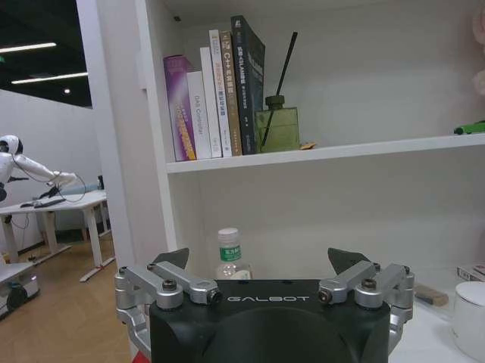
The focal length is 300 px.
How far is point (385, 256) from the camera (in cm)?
77.4
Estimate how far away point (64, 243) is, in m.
4.14
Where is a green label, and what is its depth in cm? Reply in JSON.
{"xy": [229, 253], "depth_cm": 57.2}
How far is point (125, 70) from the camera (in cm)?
77.2
